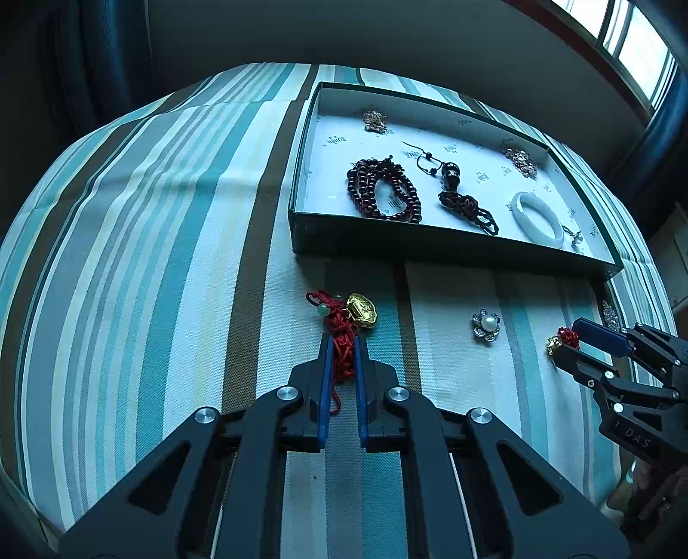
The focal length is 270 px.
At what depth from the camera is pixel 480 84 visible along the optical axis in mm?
575

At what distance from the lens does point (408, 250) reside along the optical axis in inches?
5.91

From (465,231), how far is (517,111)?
90.8cm

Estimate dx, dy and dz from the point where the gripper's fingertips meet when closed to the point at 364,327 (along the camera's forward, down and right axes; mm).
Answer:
(7, -9, 11)

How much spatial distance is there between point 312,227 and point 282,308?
1.79 inches

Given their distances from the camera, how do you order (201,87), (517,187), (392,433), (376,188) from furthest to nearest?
1. (201,87)
2. (517,187)
3. (376,188)
4. (392,433)

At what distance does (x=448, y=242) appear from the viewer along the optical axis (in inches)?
5.54

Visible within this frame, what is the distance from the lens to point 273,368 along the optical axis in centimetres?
12.1

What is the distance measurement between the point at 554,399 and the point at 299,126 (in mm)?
324

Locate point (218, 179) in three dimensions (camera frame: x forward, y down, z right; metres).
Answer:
(0.179, -0.077, -0.098)

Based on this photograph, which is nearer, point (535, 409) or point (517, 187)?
point (535, 409)

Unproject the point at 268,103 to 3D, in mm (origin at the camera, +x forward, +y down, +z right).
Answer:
(259, -212, -92)

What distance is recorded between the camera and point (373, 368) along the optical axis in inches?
3.79

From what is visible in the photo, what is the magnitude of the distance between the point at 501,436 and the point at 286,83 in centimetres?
48.9

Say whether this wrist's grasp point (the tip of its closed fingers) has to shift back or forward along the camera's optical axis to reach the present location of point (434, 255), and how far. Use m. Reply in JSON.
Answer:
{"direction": "forward", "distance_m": 0.022}

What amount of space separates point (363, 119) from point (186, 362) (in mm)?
277

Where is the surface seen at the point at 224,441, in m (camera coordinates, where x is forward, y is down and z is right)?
(0.062, 0.048, -0.036)

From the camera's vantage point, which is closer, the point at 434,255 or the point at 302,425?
the point at 302,425

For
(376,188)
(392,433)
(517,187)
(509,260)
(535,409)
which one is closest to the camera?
(392,433)

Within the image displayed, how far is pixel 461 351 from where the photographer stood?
13.8 cm

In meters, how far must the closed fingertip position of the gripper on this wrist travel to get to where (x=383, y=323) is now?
0.026

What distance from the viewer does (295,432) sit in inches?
2.57

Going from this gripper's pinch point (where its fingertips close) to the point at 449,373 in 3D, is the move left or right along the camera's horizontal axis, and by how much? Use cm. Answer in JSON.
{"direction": "right", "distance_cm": 5.8}

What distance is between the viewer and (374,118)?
0.238 meters

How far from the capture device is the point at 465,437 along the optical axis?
6.3 centimetres

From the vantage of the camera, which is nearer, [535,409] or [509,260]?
[535,409]

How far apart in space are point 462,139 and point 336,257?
245 mm
